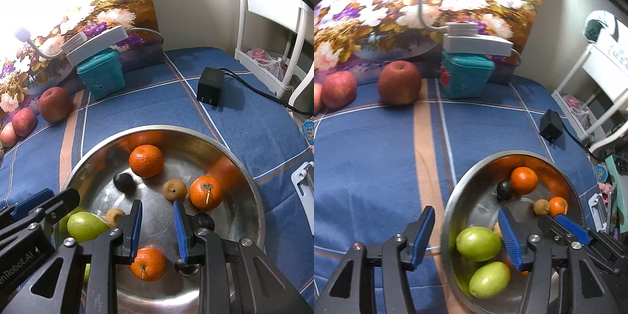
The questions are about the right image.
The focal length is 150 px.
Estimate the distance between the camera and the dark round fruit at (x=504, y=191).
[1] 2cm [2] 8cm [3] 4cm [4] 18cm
[4]
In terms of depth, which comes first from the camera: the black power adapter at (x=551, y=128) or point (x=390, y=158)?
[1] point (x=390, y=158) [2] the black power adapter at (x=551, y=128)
[1]
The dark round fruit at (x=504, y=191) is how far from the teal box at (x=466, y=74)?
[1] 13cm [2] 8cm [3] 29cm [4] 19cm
[4]
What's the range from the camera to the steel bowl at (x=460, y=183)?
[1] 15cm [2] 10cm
[1]
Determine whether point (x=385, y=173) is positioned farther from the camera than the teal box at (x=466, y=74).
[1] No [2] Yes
[1]
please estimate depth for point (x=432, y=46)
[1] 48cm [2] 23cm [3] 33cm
[2]
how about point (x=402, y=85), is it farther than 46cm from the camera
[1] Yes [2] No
[2]
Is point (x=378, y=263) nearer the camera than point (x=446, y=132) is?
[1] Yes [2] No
[1]
